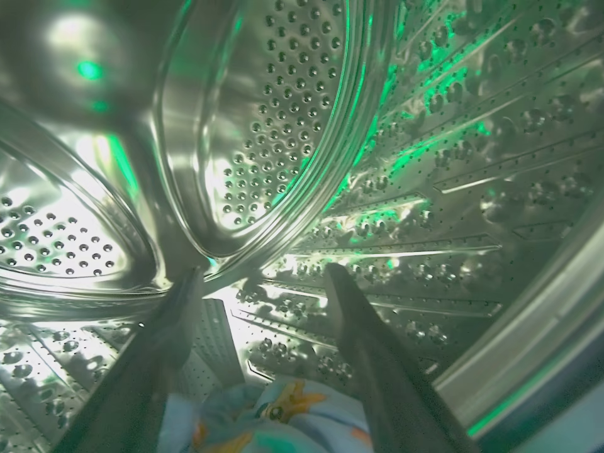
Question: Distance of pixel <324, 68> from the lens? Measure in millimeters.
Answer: approx. 299 millimeters

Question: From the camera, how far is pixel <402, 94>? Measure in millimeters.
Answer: approx. 268 millimeters

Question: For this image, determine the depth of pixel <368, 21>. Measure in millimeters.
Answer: approx. 267 millimeters

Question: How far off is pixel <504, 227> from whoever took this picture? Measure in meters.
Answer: approx. 0.204 meters

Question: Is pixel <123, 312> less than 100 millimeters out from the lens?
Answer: no

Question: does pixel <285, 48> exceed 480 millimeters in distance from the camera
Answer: no

